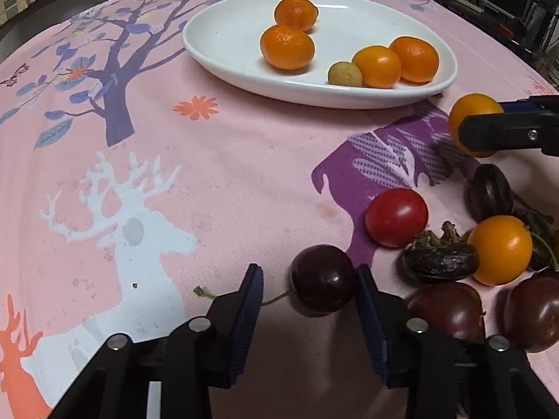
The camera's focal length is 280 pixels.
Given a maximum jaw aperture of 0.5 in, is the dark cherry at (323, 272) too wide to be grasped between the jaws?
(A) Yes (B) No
A
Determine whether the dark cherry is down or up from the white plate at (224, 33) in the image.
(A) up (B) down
B
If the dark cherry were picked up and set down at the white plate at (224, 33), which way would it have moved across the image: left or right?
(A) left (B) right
A
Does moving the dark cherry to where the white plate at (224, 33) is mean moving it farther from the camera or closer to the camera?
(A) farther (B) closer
A
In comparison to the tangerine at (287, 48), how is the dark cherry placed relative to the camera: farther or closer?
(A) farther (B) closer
B
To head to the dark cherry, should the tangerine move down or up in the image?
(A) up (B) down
B
